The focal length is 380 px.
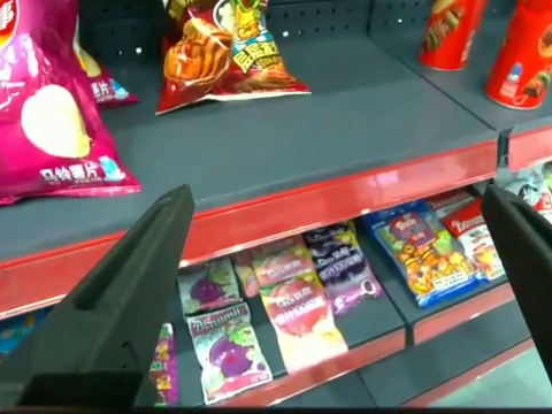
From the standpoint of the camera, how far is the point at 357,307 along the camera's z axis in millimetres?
697

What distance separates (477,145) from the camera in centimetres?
37.6

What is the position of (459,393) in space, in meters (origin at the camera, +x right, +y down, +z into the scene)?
(0.542, 0.553, 1.053)

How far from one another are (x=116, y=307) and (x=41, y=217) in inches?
10.41

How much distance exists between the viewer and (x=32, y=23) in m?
0.281

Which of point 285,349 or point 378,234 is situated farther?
point 378,234

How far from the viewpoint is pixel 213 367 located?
24.61 inches

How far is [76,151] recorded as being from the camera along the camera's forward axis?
11.58 inches

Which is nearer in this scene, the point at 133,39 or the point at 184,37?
the point at 184,37

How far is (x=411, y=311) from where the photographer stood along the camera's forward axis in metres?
0.695

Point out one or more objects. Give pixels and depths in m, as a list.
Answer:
- shelf lip [289, 207]: 0.322 m

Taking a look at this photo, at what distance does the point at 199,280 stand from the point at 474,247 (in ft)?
1.873

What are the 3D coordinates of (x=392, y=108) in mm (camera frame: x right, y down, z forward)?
(134, -113, 422)

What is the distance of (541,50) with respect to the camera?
1.225 feet

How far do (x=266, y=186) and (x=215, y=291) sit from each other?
0.450 metres

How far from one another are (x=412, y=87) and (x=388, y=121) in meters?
0.093

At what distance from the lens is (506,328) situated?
1.117 meters

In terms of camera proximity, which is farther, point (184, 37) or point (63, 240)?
point (184, 37)
